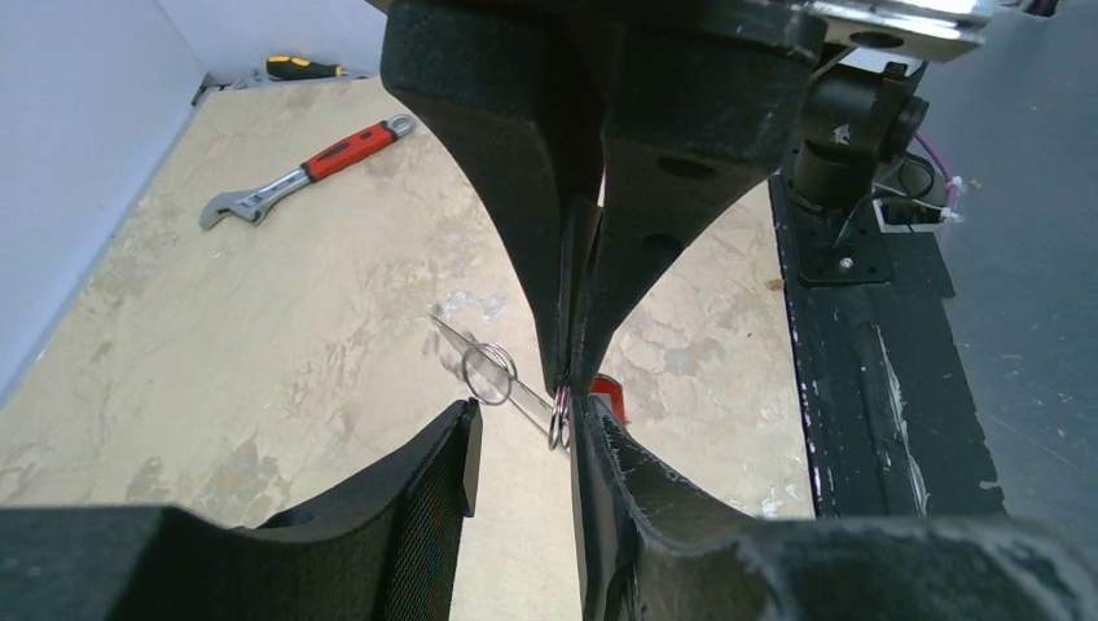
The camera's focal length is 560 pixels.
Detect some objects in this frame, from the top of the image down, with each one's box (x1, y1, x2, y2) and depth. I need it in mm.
1. yellow black screwdriver: [265, 56, 365, 82]; 761 mm
2. screwdriver with red handle: [199, 114, 416, 230]; 595 mm

